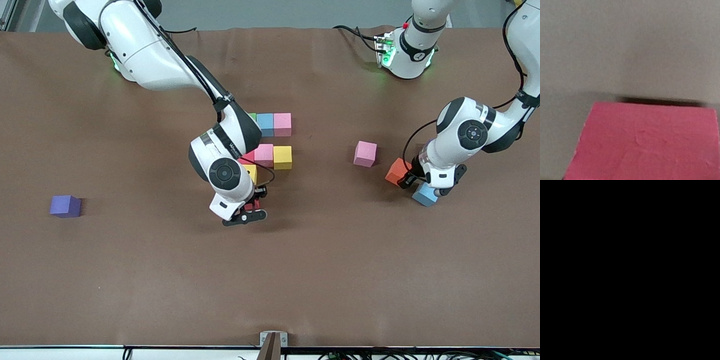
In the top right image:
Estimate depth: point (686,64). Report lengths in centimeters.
18 centimeters.

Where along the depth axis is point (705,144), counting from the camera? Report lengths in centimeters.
15 centimeters.

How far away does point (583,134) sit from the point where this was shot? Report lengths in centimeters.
15 centimeters.

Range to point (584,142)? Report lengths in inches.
6 inches.

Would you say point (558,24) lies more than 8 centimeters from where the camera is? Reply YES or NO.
YES.

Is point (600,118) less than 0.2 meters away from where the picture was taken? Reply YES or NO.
YES.

